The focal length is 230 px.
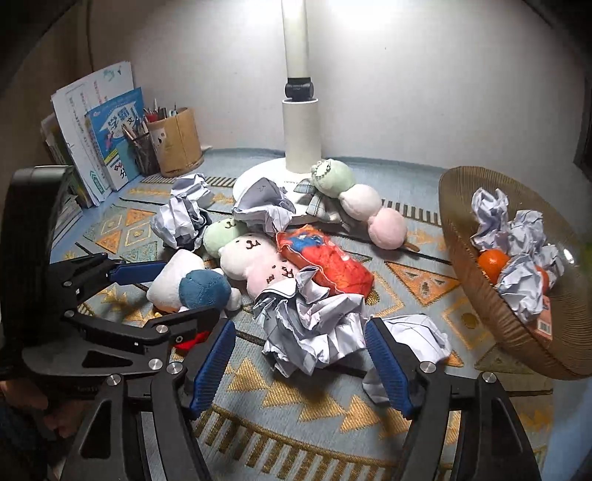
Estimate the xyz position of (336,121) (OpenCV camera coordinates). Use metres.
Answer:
(0.055, -0.209, 0.288)

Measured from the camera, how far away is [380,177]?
0.306 m

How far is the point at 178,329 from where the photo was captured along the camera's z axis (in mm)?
118

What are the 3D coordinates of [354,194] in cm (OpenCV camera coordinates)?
(5.2, -6.4, 20.4)

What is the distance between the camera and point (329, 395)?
13.1cm

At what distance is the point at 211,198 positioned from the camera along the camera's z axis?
0.278m

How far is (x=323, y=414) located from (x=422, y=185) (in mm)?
315

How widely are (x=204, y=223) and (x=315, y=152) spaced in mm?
169

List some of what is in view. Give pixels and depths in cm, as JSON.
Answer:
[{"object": "crumpled paper ball", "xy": [311, 329], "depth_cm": 11.5}, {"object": "orange snack bag", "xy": [326, 263], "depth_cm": 16.5}, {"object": "brown ribbed bowl", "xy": [477, 281], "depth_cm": 10.9}, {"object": "pen holder", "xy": [178, 148], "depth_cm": 32.9}]

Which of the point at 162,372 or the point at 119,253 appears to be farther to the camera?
the point at 119,253

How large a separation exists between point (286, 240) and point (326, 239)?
0.034 meters

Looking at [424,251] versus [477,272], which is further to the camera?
[424,251]

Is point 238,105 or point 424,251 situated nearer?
point 424,251

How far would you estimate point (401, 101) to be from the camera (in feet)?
0.755

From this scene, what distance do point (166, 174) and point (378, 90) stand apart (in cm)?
39.3

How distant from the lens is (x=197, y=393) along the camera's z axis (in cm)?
6.1

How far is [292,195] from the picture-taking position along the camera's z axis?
0.836 ft

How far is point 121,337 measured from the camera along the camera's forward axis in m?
0.091
